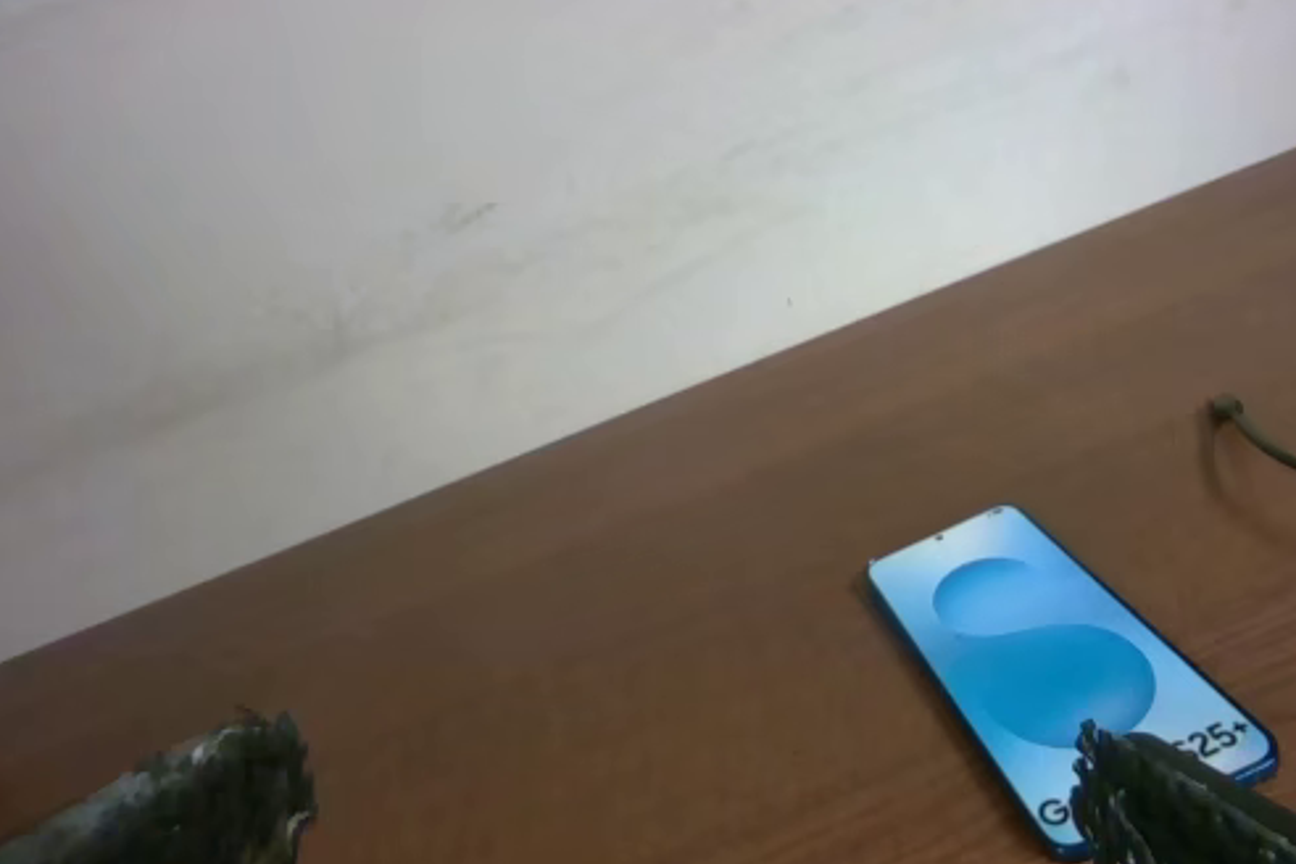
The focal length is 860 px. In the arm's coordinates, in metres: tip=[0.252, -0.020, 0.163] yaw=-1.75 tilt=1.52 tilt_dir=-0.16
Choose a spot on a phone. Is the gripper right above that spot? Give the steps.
Phone: pixel (1044, 654)
Where the gripper would land: below the image
Gap right in the image ≈ 0.068 m
Gap up in the image ≈ 0.169 m
Image right, in the arm's axes = (cos(yaw), sin(yaw)) = (cos(-1.75), sin(-1.75)) = (-0.178, -0.984)
Image up, in the arm's axes = (-sin(yaw), cos(yaw)) = (0.984, -0.178)
Move = gap right * image right + gap up * image up = 0.068 * (-0.178, -0.984) + 0.169 * (0.984, -0.178) = (0.154, -0.097) m
Goal = tip + move = (0.252, -0.020) + (0.154, -0.097) = (0.406, -0.117) m
Length of the move = sqrt(0.154^2 + (-0.097)^2) = 0.182 m
Lined up (within 0.02 m)? 0.182 >= 0.02, so no
